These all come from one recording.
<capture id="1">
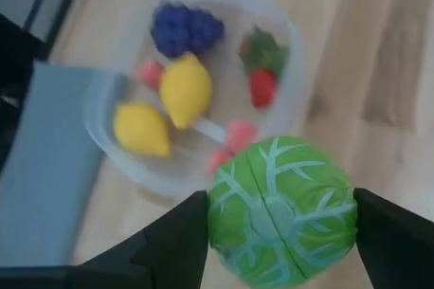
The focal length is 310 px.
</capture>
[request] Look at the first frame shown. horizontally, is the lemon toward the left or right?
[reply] Left
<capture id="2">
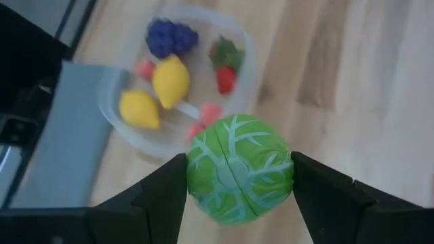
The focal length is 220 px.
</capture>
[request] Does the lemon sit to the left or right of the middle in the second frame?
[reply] Left
